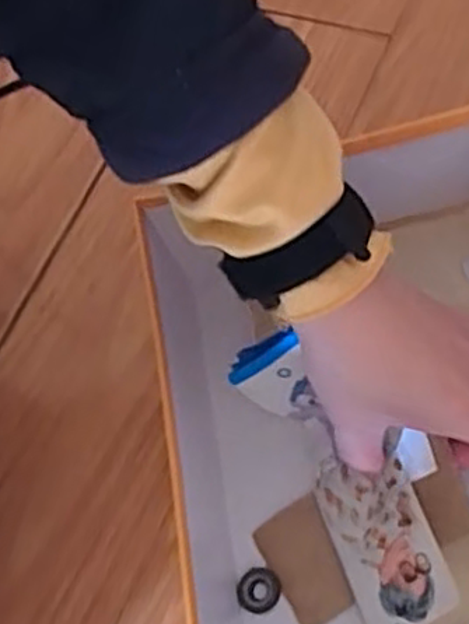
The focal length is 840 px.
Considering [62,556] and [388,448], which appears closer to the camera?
[388,448]

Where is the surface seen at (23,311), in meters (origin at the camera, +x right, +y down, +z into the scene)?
(-0.129, -0.001, 0.538)

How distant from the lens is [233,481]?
0.448 metres

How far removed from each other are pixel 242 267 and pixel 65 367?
0.693 ft

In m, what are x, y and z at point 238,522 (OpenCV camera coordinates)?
(0.003, 0.108, 0.438)

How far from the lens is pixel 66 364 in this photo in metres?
0.517

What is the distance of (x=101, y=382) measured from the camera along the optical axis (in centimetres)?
49.8

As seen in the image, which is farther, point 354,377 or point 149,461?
point 149,461

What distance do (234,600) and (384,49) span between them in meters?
0.350

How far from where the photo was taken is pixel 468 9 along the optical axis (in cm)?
52.7

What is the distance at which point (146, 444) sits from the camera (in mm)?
468

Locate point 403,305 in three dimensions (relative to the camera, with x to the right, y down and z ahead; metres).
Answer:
(0.070, -0.003, 0.342)

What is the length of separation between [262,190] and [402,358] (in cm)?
9.6

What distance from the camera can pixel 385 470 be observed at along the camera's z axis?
391 mm

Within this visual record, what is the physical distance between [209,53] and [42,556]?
299 mm

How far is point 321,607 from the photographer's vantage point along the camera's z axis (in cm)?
40.6

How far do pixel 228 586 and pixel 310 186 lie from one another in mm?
222

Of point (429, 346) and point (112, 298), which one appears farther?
point (112, 298)

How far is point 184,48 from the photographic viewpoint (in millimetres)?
274

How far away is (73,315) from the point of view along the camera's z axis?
0.526 metres

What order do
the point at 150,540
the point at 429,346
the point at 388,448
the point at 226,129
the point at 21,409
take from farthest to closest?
the point at 21,409 > the point at 150,540 > the point at 388,448 > the point at 429,346 > the point at 226,129

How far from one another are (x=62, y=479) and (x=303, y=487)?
0.450ft

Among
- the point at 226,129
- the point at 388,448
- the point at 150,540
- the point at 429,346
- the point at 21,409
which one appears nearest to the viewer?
the point at 226,129
